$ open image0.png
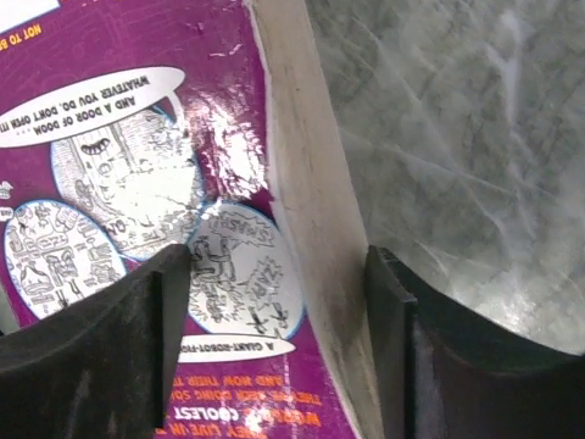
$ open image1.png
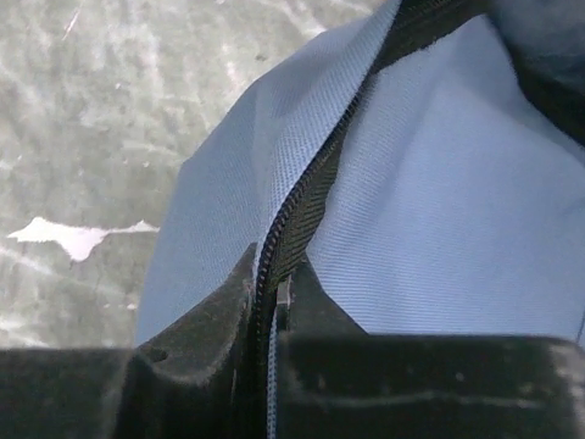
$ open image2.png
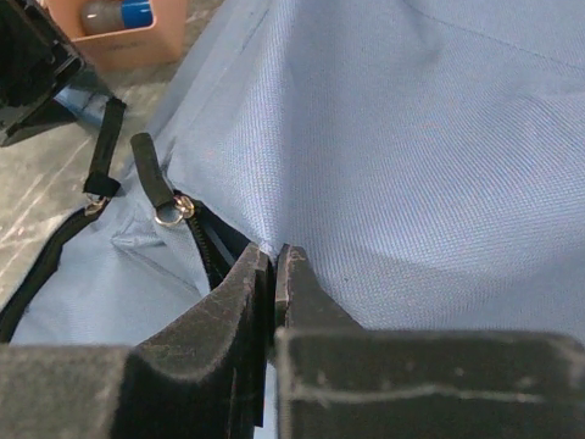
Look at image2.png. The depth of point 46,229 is 398 mm.
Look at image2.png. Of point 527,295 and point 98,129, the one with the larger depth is point 98,129.
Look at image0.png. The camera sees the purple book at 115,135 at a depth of 138 mm.
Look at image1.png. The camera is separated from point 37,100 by 243 mm.
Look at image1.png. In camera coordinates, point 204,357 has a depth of 74 mm.
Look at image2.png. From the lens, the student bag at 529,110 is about 263 mm away.
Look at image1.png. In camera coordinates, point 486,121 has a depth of 248 mm.
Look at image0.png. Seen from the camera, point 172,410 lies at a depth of 167 mm.
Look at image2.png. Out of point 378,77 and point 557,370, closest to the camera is point 557,370.
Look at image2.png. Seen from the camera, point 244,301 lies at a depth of 100 mm.
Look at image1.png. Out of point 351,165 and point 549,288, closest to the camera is point 351,165.
